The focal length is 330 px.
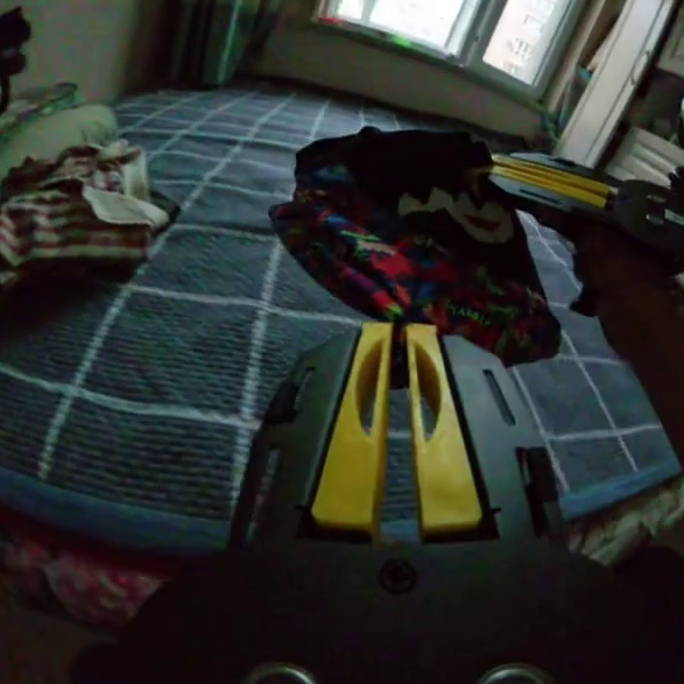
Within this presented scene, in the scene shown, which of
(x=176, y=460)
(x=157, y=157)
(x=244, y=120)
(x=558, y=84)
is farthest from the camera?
(x=558, y=84)

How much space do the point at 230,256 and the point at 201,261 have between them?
0.149 ft

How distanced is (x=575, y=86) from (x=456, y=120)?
794 millimetres

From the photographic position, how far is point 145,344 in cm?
36.3

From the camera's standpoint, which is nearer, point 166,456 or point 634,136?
point 166,456

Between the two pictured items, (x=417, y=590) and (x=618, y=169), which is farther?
(x=618, y=169)

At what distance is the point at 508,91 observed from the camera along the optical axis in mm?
1428

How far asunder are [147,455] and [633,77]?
2260mm

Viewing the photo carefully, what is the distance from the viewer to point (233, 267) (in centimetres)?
47.4

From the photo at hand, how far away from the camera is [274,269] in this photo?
1.595 ft

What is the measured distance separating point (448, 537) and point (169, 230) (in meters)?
0.584

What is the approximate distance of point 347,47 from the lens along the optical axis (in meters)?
1.348

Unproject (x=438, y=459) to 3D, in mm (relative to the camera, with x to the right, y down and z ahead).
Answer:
(22, 28, 72)

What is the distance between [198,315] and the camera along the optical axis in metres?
0.407

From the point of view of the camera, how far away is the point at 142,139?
28.50 inches

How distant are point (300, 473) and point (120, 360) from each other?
1.204ft

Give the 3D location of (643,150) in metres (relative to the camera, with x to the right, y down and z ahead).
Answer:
(1.480, -0.974, 0.994)

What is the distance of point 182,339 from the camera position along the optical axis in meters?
0.379

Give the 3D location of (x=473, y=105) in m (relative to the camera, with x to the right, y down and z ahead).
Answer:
(0.734, -1.424, 1.534)

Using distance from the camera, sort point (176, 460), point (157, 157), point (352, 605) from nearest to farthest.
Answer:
point (352, 605) < point (176, 460) < point (157, 157)

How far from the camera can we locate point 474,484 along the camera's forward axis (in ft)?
0.218

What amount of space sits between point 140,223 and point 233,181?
31.3 cm

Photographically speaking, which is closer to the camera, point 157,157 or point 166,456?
point 166,456
